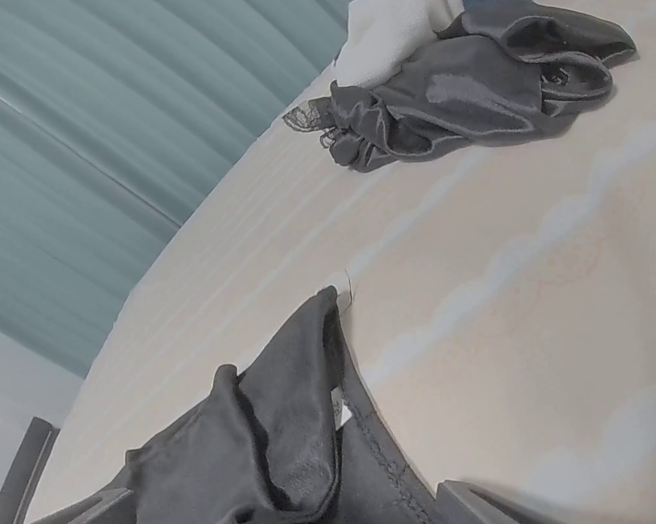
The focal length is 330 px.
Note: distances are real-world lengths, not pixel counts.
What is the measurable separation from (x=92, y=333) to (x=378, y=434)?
2.398 meters

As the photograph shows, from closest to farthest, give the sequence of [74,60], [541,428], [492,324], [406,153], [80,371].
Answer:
[541,428] < [492,324] < [406,153] < [74,60] < [80,371]

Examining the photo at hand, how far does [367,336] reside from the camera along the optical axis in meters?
0.160

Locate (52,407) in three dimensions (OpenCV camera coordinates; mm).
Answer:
(-1962, 971, 1727)

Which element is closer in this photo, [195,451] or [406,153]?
[195,451]

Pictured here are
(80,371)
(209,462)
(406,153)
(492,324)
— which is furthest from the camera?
(80,371)

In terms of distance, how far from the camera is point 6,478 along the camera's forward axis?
3.761ft

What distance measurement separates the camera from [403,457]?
105mm

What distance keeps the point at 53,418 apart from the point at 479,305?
2727 millimetres

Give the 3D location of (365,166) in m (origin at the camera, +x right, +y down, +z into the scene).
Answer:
(0.032, -0.079, 0.278)

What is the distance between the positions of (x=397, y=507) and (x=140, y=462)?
0.203 m

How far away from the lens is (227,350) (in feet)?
0.850

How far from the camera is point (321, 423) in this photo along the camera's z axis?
0.131m

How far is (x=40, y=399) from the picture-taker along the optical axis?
5.518 ft

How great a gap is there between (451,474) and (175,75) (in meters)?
1.667

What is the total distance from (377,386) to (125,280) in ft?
6.525

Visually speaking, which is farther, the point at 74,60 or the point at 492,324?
the point at 74,60

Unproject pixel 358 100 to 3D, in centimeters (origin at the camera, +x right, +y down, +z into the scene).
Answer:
(2.6, -13.1, 26.5)

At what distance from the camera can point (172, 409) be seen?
26.4cm

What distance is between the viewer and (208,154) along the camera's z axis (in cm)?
150.0

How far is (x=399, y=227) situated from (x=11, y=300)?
2531 millimetres

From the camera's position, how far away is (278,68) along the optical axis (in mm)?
1386

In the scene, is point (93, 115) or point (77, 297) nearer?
point (93, 115)
